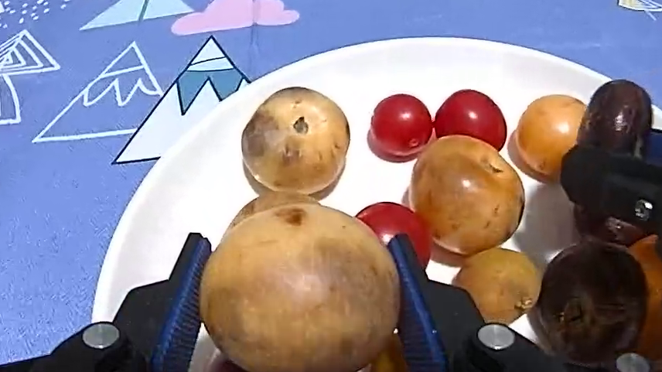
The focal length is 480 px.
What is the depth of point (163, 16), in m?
0.331
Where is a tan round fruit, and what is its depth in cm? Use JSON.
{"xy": [297, 288], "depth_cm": 8.6}
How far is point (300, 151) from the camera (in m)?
0.177
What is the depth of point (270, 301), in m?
0.086
